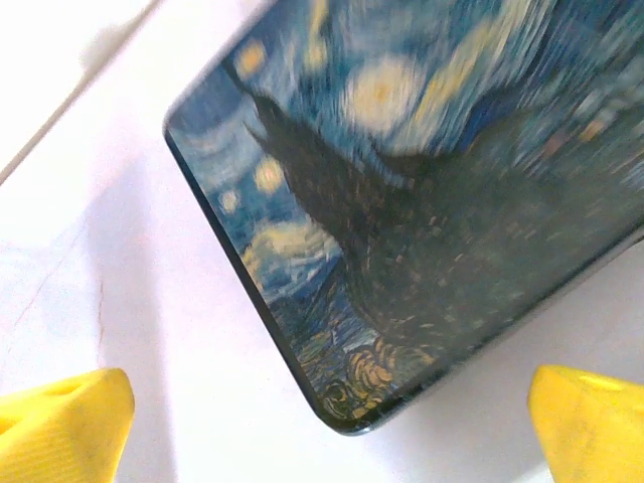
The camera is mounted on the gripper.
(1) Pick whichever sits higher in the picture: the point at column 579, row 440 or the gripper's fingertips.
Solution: The gripper's fingertips.
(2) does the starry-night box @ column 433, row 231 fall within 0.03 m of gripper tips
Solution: Nope.
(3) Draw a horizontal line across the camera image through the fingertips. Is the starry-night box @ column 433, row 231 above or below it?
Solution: Above.
